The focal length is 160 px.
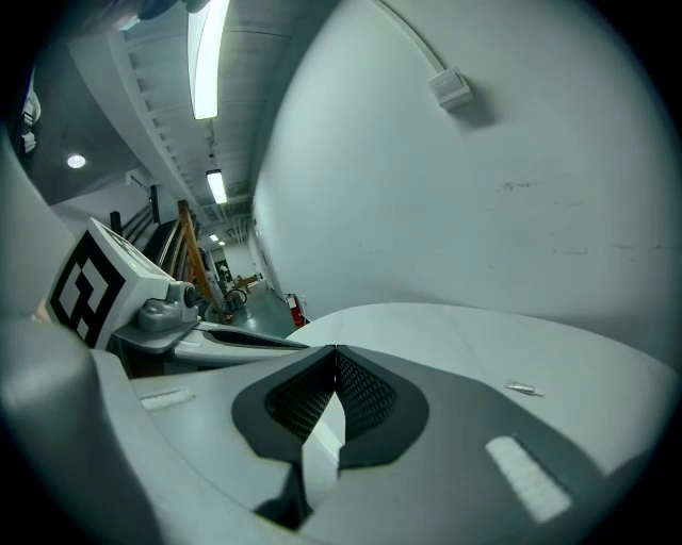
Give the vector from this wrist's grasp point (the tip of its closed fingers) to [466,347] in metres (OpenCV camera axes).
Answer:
(0.286, 0.119, 0.170)

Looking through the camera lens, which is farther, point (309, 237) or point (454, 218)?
point (309, 237)

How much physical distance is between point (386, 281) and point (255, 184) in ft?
8.551

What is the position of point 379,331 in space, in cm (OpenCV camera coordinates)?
(12.0, 18.0, 43.6)

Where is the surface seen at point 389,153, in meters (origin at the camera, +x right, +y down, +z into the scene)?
(0.168, -0.374, 0.448)

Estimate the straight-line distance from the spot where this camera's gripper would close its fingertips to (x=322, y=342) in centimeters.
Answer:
38.8

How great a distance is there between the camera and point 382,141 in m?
0.448

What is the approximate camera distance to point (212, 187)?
1865 mm

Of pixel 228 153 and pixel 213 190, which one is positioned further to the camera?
pixel 213 190

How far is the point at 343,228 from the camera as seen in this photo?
2.595ft

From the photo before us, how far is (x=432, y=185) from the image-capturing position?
0.385 metres

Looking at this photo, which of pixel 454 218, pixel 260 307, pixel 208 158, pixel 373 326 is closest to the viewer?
pixel 454 218

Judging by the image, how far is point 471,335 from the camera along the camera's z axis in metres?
0.299

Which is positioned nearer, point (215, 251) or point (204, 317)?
point (204, 317)

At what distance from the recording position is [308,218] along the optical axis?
1.076m

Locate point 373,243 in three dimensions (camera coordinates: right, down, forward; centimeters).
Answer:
(14.8, -10.6, 65.7)

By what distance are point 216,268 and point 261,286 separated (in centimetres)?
127.3

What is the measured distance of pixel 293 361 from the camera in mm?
83

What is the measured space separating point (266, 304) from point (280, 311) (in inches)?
26.18

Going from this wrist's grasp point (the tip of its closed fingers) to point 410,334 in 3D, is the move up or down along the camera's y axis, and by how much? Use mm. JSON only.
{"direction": "down", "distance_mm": 121}

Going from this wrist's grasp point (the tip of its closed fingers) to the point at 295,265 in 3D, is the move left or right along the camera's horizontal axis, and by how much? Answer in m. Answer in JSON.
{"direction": "left", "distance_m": 0.432}

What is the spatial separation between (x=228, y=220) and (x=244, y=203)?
69.1cm

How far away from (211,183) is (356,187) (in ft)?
7.540

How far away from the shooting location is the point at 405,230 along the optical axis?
511 mm

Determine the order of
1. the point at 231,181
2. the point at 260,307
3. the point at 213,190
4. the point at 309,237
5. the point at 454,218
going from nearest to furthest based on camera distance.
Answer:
the point at 454,218 < the point at 309,237 < the point at 213,190 < the point at 231,181 < the point at 260,307

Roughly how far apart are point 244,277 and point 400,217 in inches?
169.44

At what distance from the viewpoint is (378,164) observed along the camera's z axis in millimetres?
498
